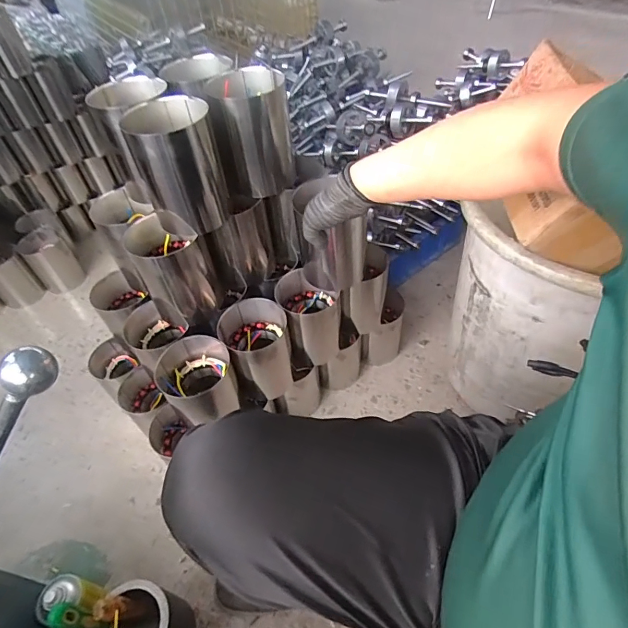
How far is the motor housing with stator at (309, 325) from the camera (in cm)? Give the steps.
Edges: (295, 269), (332, 359)
Real span ~ 19.6 cm
Span in pixels = sqrt((332 - 295)**2 + (359 - 269)**2) = 97 px
Focal length ~ 410 px
Depth = focal length * real span / span in pixels = 410 * 19.6 / 97 = 82.8 cm
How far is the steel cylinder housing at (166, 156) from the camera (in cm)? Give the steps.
Edges: (166, 95), (202, 235)
Real span ~ 21.9 cm
Span in pixels = sqrt((202 - 166)**2 + (235 - 95)**2) = 145 px
Depth = focal length * real span / span in pixels = 410 * 21.9 / 145 = 61.9 cm
